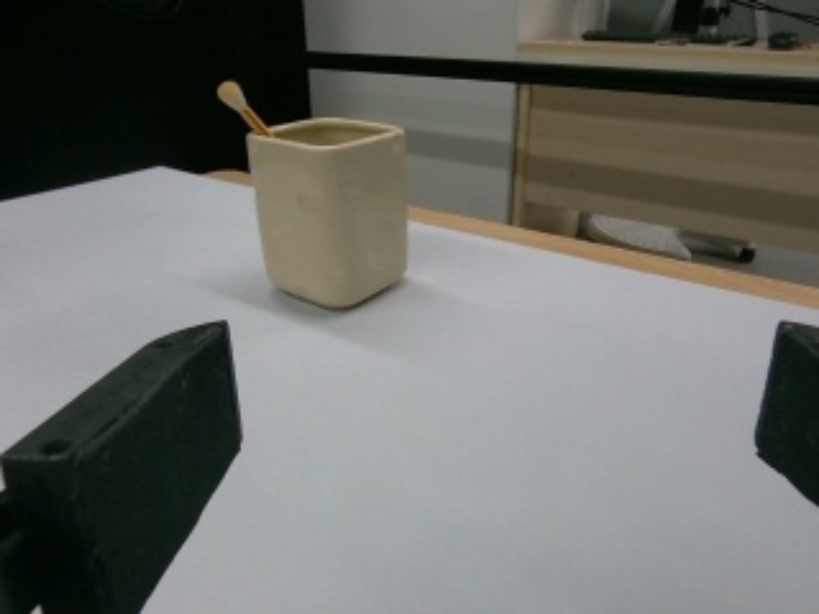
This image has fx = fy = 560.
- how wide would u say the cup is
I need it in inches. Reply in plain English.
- I'd estimate 3.7 inches.
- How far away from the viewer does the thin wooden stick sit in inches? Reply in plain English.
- Its depth is about 13.0 inches.
